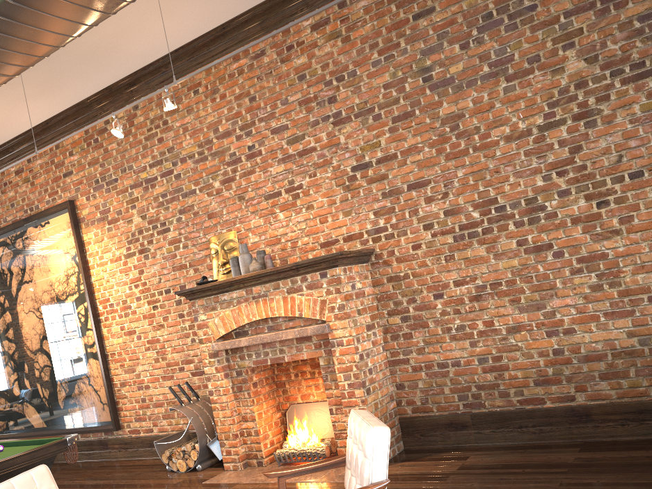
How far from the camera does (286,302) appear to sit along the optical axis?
18.5 feet

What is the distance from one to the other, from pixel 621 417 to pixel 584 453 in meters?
0.43

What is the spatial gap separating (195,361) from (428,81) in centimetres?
396

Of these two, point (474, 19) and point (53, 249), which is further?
point (53, 249)

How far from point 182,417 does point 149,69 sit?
396 centimetres

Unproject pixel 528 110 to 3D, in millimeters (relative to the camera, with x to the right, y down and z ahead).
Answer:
(1602, -1055, 4988)

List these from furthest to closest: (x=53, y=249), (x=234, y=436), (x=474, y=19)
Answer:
1. (x=53, y=249)
2. (x=234, y=436)
3. (x=474, y=19)

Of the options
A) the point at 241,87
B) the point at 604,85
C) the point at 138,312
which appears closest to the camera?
the point at 604,85

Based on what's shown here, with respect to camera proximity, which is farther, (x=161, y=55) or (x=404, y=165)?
(x=161, y=55)

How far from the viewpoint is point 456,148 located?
209 inches

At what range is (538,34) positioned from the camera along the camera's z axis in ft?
16.2

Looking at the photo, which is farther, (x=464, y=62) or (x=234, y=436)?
(x=234, y=436)

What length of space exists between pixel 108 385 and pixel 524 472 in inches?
214

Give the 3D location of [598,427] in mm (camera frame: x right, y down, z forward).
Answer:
(2149, 1438, 4726)

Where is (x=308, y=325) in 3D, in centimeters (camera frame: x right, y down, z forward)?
(-16, 74, 563)

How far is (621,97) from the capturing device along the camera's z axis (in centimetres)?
463

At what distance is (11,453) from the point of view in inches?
196

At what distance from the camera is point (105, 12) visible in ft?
14.0

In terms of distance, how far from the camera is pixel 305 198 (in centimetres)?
614

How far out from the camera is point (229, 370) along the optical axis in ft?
20.2

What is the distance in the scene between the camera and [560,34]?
485 centimetres

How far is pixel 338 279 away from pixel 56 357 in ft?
16.3

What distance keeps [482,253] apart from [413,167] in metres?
0.98
